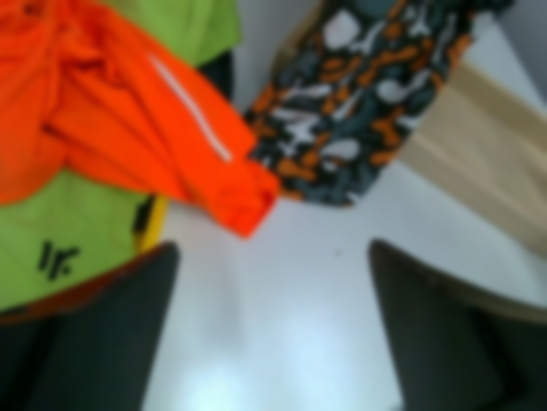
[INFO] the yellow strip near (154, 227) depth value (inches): 14
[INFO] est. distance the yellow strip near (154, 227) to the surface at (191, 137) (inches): 4
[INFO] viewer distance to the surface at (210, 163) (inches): 13
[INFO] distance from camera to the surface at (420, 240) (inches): 19
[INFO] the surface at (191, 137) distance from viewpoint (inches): 13
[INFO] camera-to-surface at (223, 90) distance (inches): 16
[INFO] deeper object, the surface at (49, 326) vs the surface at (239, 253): surface at (239, 253)
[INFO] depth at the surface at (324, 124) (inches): 17
